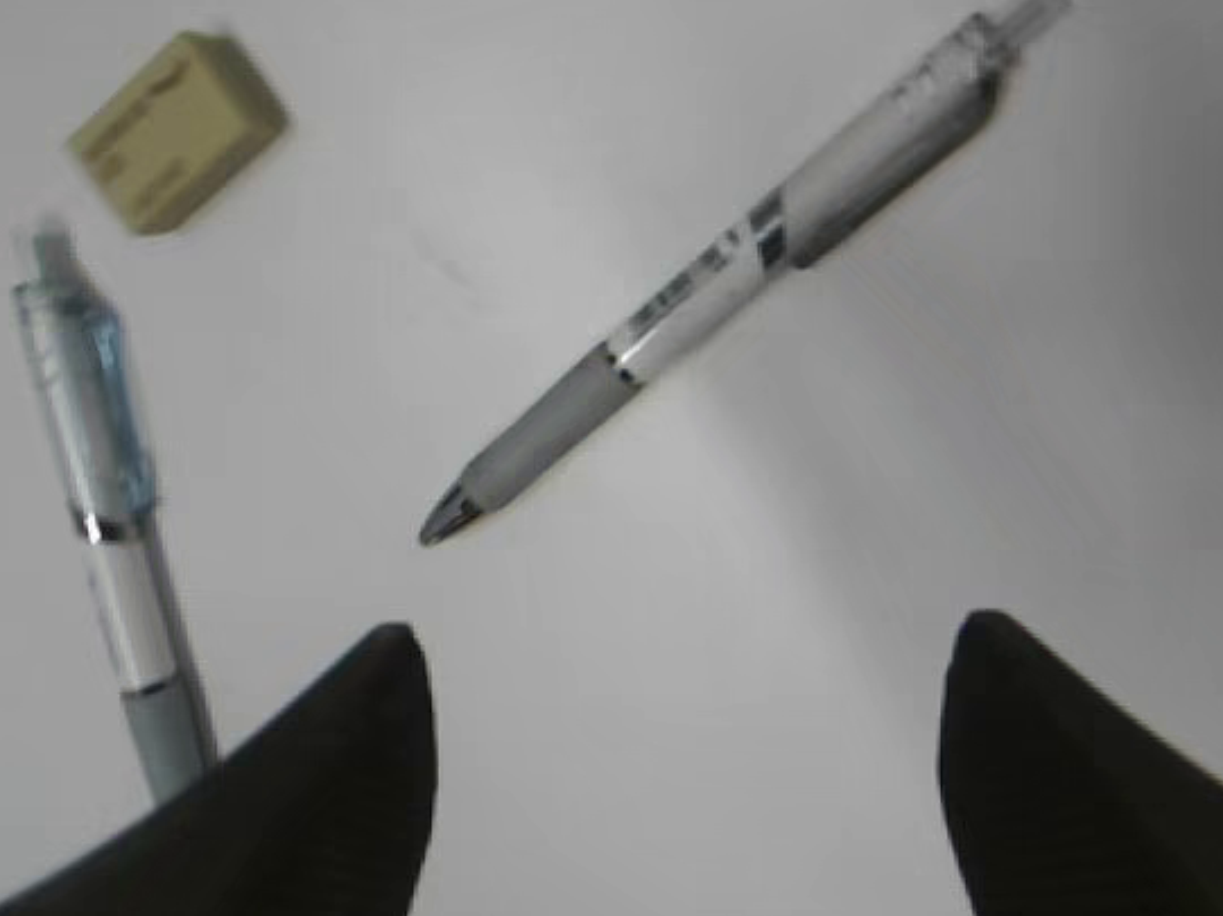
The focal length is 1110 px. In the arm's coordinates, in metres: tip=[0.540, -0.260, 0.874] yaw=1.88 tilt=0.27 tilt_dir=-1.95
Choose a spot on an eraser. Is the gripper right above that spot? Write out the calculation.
Eraser: at (195, 116)
Spot straight below the gripper: (785, 483)
Error right in the image ≈ -0.105 m
Error up in the image ≈ 0.066 m
Image right, in the arm's axes = (cos(yaw), sin(yaw)) = (cos(1.88), sin(1.88)) = (-0.304, 0.953)
Image up, in the arm's axes = (-sin(yaw), cos(yaw)) = (-0.953, -0.304)
Move = error right * image right + error up * image up = -0.105 * (-0.304, 0.953) + 0.066 * (-0.953, -0.304) = (-0.031, -0.120) m
Target = tip + move = (0.540, -0.260) + (-0.031, -0.120) = (0.509, -0.380) m
Distance to move = sqrt((-0.031)^2 + (-0.120)^2) = 0.124 m
Lined up (within 0.02 m)? 0.124 >= 0.02, so no
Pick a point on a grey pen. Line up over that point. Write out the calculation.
Grey pen: at (939, 105)
Spot straight below the gripper: (785, 483)
Error right in the image ≈ 0.025 m
Error up in the image ≈ 0.068 m
Image right, in the arm's axes = (cos(yaw), sin(yaw)) = (cos(1.88), sin(1.88)) = (-0.304, 0.953)
Image up, in the arm's axes = (-sin(yaw), cos(yaw)) = (-0.953, -0.304)
Move = error right * image right + error up * image up = 0.025 * (-0.304, 0.953) + 0.068 * (-0.953, -0.304) = (-0.072, 0.003) m
Target = tip + move = (0.540, -0.260) + (-0.072, 0.003) = (0.468, -0.257) m
Distance to move = sqrt((-0.072)^2 + 0.003^2) = 0.072 m
Already lined up (within 0.02 m)? 0.072 >= 0.02, so no
